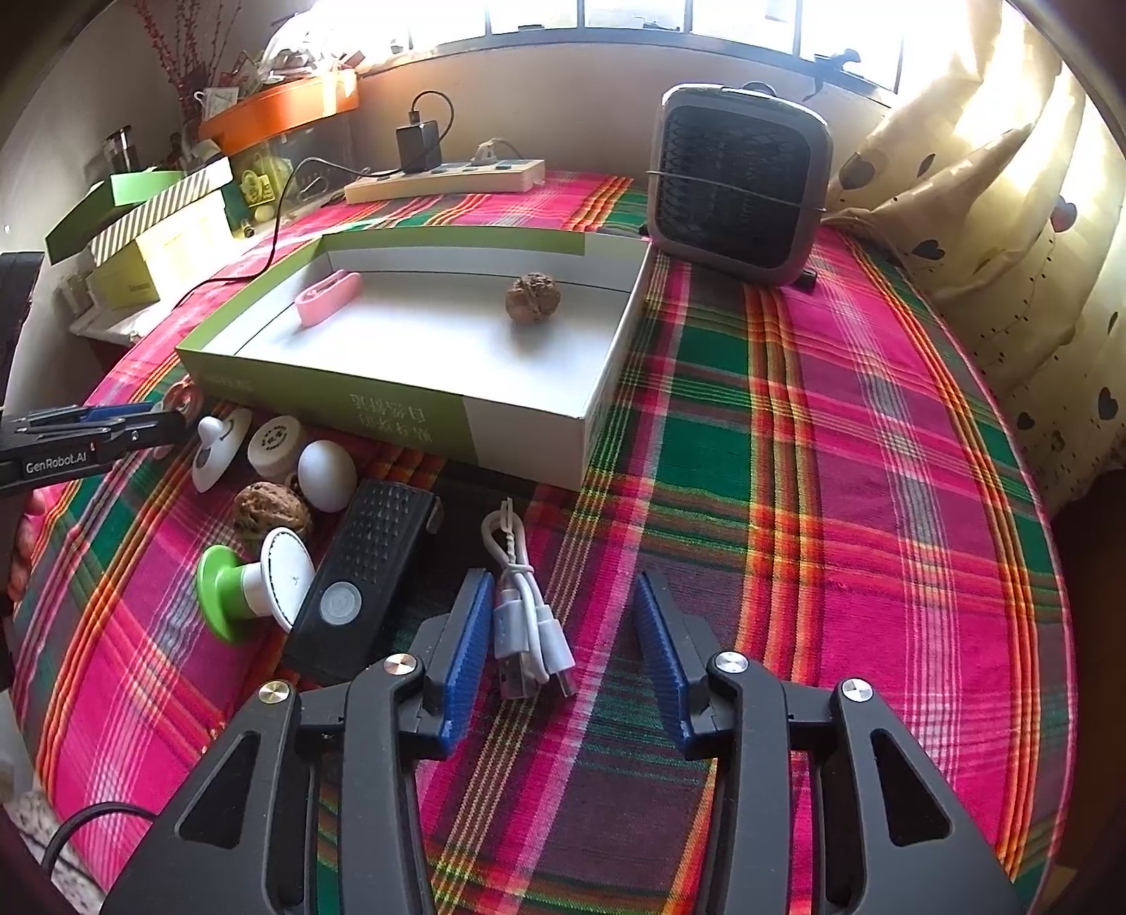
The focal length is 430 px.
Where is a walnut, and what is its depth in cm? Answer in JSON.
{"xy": [533, 297], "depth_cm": 19.5}
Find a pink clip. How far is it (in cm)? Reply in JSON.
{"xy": [326, 297], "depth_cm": 22.1}
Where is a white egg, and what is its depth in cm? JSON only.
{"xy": [326, 471], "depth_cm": 13.1}
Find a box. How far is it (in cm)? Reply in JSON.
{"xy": [424, 363], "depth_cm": 19.5}
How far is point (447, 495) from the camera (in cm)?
15.0
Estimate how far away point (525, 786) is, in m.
0.09
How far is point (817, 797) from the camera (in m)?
0.05
